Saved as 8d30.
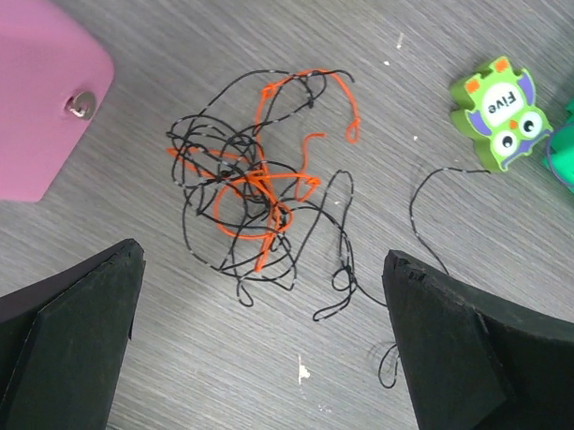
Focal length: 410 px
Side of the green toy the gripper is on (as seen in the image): left
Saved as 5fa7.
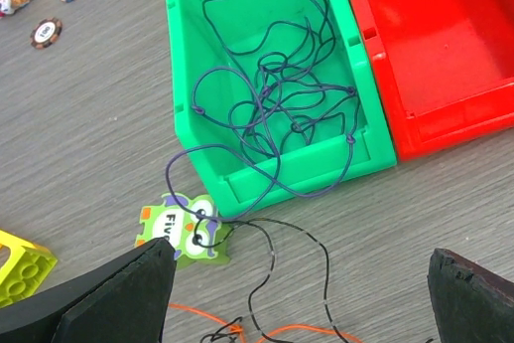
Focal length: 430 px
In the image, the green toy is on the left.
